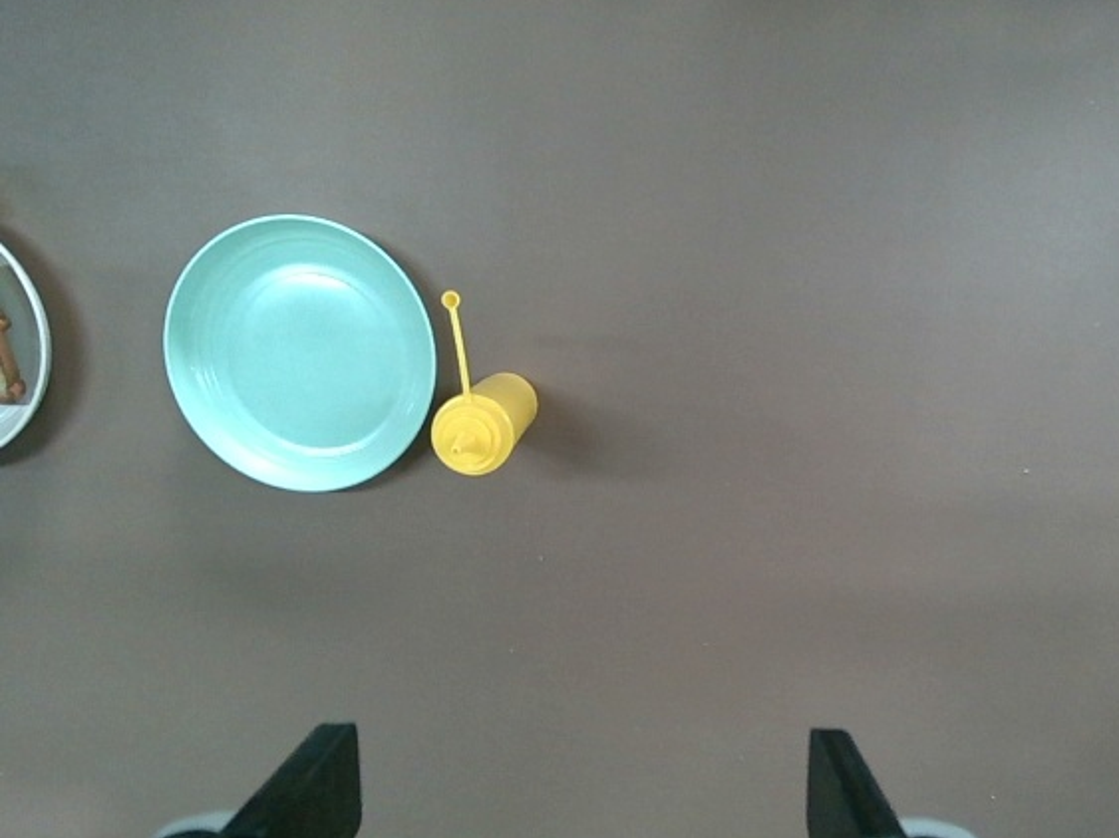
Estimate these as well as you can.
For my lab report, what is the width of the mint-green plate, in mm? Something like 199 mm.
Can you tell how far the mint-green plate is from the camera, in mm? 573 mm, roughly.
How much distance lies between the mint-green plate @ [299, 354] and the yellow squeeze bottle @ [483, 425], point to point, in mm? It comes to 228 mm.
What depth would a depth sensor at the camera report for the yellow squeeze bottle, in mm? That's 431 mm.
